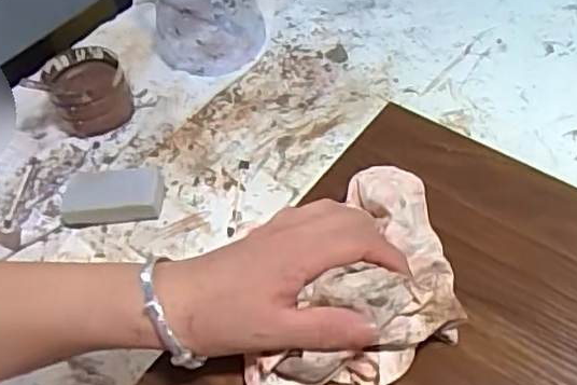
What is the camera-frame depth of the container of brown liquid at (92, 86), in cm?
55.7
